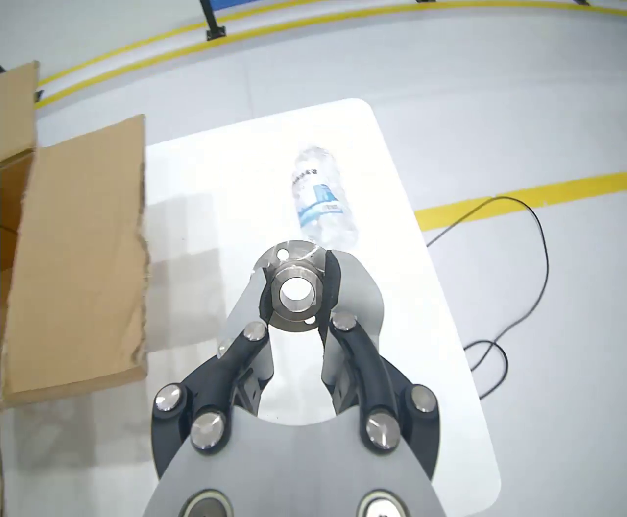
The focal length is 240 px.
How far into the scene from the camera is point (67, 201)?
0.18 m

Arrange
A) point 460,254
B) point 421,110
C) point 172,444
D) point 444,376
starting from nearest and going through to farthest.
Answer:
point 172,444 < point 444,376 < point 460,254 < point 421,110

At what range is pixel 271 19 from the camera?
1.48 metres

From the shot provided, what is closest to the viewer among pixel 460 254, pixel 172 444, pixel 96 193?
pixel 172 444

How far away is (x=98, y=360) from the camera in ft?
0.51

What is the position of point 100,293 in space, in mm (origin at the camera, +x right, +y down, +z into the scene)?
(-149, 19, 165)

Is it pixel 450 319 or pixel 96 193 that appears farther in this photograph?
pixel 450 319

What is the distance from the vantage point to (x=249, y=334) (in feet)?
0.28

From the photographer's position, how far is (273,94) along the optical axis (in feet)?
4.19

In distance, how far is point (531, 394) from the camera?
2.317 feet

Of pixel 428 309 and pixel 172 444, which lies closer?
pixel 172 444

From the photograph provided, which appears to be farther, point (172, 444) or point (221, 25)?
point (221, 25)

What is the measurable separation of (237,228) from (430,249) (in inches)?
30.80

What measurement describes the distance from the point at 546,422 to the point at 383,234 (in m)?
0.89

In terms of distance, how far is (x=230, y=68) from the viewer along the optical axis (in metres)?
1.38

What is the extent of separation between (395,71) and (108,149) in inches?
63.77

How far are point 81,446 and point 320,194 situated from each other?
0.44 metres

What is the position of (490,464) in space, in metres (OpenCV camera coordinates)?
(0.192, 0.207, 0.238)

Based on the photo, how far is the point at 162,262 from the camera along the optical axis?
0.34 m

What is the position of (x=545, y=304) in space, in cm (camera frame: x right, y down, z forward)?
(83.2, 12.9, 78.8)

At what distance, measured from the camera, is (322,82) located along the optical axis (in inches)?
50.38

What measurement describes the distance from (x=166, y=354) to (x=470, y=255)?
97.9 centimetres

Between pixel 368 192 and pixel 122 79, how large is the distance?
210.0 centimetres
